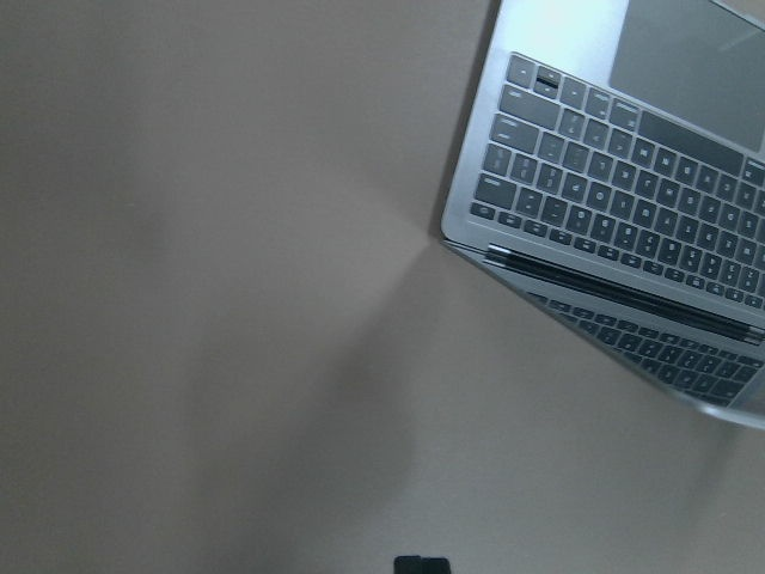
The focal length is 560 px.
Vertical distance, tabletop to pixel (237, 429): 0.000 m
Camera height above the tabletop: 0.317 m
